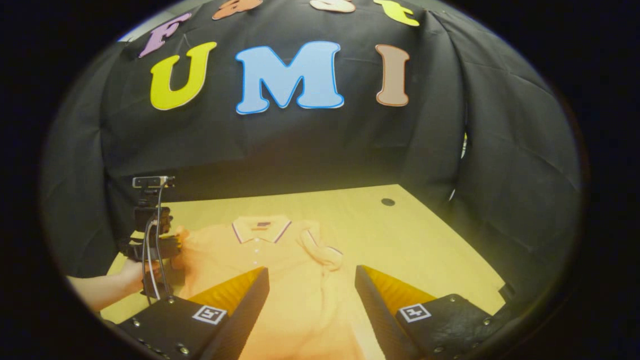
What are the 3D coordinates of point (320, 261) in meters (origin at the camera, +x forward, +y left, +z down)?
(0.360, -0.004, 0.202)

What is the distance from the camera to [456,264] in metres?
0.317

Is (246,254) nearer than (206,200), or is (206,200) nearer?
(246,254)

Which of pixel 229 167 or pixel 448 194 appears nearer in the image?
pixel 229 167

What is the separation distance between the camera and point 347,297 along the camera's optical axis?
27.8cm

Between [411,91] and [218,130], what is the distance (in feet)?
2.361

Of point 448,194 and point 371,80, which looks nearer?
point 371,80

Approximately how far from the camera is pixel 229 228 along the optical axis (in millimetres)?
458

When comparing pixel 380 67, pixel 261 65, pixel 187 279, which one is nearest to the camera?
pixel 187 279

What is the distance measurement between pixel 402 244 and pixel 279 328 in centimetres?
37.7

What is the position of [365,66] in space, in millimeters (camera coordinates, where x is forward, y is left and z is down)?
(488, -161, -445)

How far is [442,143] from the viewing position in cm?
64.4

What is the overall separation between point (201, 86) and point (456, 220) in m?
1.183

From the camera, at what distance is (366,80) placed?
51.6 cm

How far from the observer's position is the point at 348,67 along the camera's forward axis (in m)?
0.485

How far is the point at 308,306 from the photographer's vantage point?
25.5 cm

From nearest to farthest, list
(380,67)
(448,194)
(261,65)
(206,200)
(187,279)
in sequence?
(187,279)
(261,65)
(380,67)
(206,200)
(448,194)

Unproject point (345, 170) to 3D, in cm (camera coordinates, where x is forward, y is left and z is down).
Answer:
(69.2, -9.9, -4.1)

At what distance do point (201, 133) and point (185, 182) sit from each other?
233 mm

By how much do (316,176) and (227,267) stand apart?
18.44 inches

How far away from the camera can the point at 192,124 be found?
48.0 centimetres

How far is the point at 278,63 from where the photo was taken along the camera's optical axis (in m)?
0.448

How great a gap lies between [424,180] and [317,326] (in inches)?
29.72
